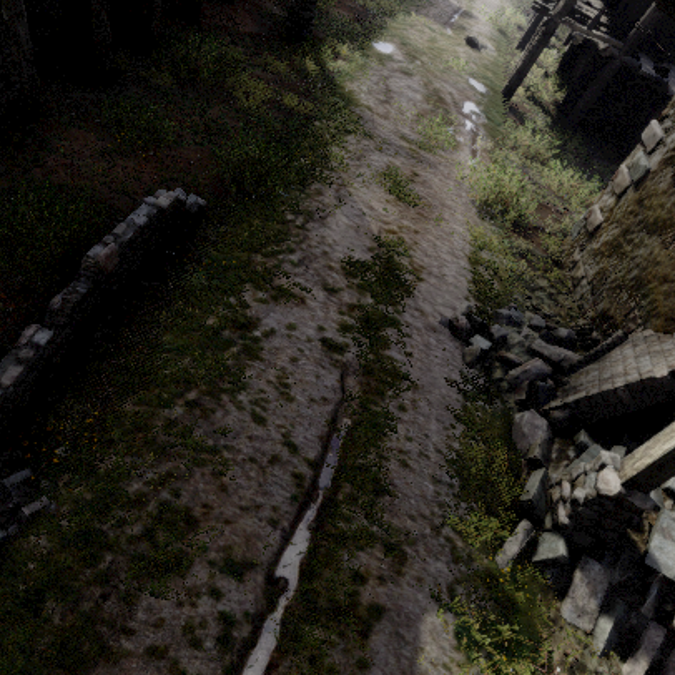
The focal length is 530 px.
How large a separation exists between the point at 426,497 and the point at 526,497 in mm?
1264

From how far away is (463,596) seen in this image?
501cm

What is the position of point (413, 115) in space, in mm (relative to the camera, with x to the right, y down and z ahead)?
(2054, -5874, 14340)

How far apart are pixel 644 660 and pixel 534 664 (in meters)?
1.25

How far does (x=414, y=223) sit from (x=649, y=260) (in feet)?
13.4

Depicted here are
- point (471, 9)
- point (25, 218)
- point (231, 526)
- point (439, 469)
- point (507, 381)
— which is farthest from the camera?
point (471, 9)

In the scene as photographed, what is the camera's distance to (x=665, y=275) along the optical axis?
7.91 metres

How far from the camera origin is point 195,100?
11.1 m

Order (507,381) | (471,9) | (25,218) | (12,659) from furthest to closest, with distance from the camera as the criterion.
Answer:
(471,9) > (507,381) > (25,218) > (12,659)

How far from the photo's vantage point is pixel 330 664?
424cm

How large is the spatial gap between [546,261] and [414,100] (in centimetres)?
679

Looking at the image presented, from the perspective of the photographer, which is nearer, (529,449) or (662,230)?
(529,449)

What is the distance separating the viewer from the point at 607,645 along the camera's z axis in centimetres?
515

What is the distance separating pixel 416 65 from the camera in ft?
56.9

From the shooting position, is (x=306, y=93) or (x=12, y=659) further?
(x=306, y=93)

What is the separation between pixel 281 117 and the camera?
11968 mm

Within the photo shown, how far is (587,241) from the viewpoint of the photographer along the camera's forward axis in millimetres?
10594

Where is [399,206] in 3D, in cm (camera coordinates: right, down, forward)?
(125, -255, 1050)

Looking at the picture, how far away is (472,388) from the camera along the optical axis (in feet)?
23.7

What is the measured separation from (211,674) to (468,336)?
5539 mm

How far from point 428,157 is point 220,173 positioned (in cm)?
560

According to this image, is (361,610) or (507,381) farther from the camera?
(507,381)

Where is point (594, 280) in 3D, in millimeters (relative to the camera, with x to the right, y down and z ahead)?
(4882, -1083, 9872)
